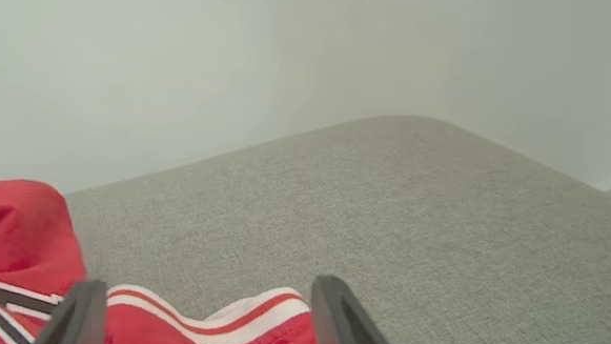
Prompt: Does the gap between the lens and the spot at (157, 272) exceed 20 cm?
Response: yes

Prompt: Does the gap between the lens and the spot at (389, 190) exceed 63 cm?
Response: no

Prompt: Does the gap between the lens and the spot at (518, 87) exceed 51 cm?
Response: yes

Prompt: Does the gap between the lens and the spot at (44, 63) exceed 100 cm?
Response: no

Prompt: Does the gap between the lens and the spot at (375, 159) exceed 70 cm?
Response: no

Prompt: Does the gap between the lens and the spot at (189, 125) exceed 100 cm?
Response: no

